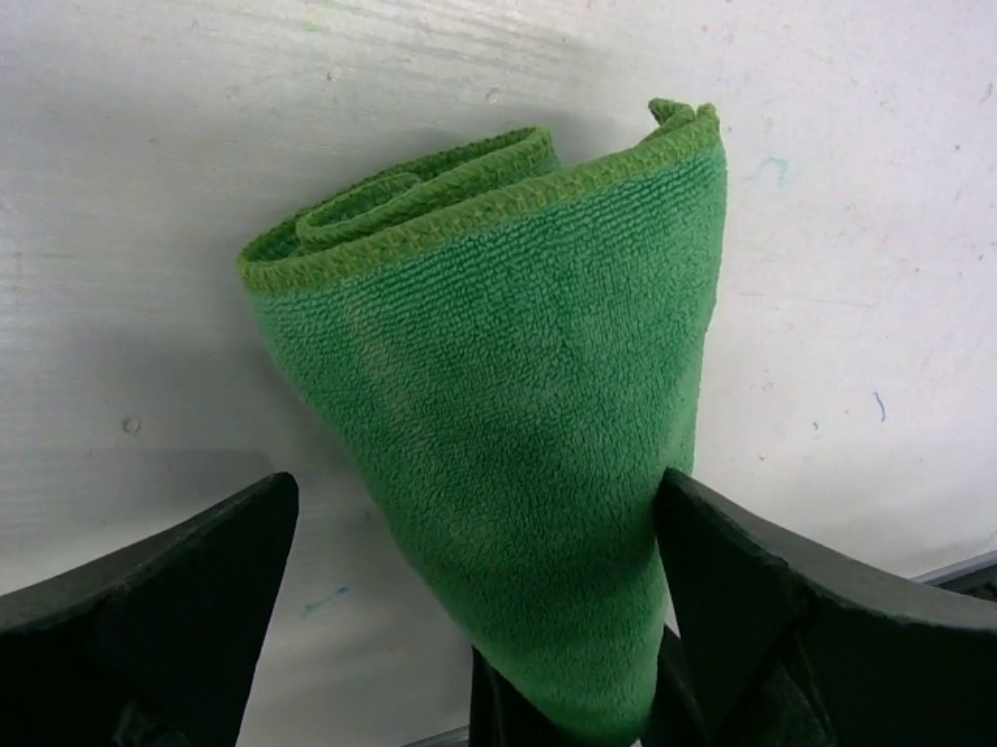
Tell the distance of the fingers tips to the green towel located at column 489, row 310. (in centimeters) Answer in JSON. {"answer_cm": 6.0}
